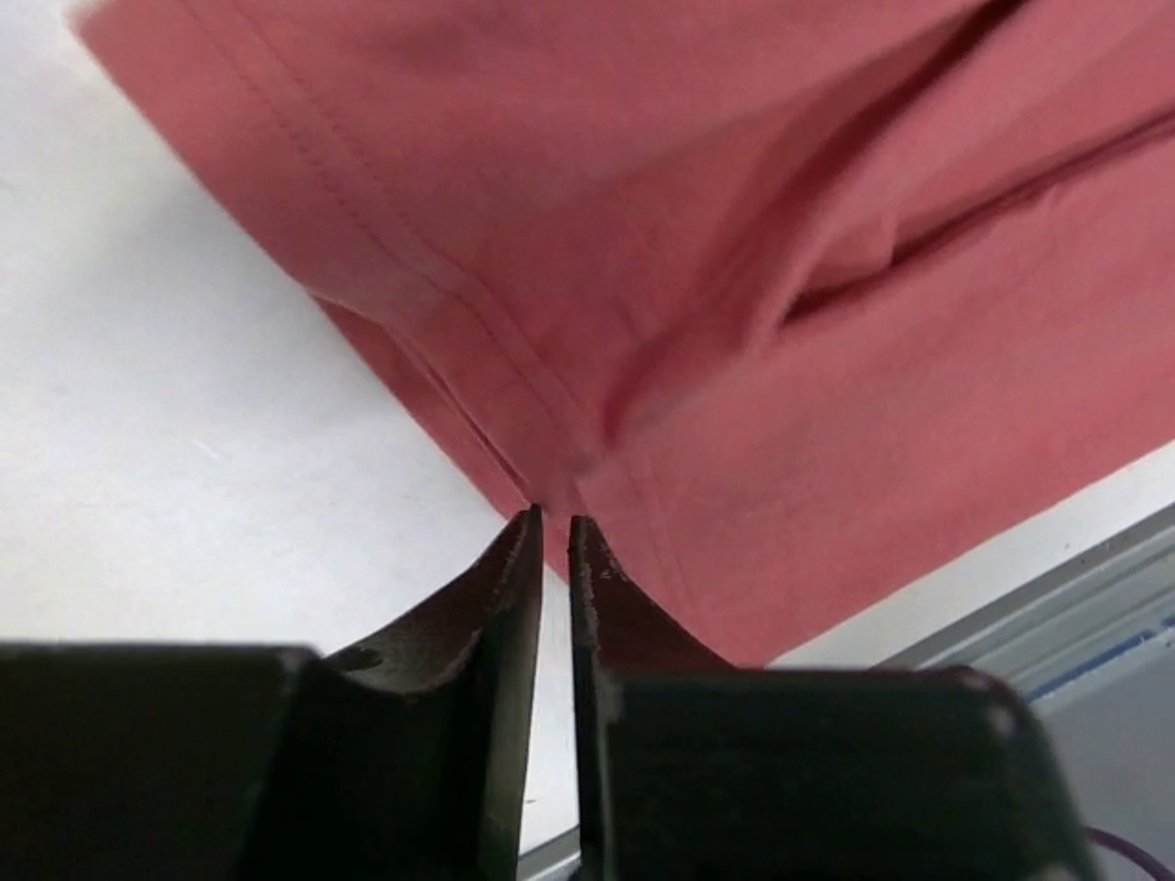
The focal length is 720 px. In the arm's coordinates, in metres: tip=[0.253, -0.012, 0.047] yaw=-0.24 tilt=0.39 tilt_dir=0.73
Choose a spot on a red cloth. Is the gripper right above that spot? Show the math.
Red cloth: pixel (790, 289)
Spot straight below the gripper: (535, 462)
Gap right in the image ≈ 0.055 m
Gap up in the image ≈ 0.041 m
Image right, in the arm's axes = (cos(yaw), sin(yaw)) = (cos(-0.24), sin(-0.24)) = (0.971, -0.238)
Image up, in the arm's axes = (-sin(yaw), cos(yaw)) = (0.238, 0.971)
Move = gap right * image right + gap up * image up = 0.055 * (0.971, -0.238) + 0.041 * (0.238, 0.971) = (0.063, 0.027) m
New position = tip + move = (0.253, -0.012) + (0.063, 0.027) = (0.316, 0.015) m
Distance to move = sqrt(0.063^2 + 0.027^2) = 0.069 m
Lined up (within 0.02 m)? 0.069 >= 0.02, so no
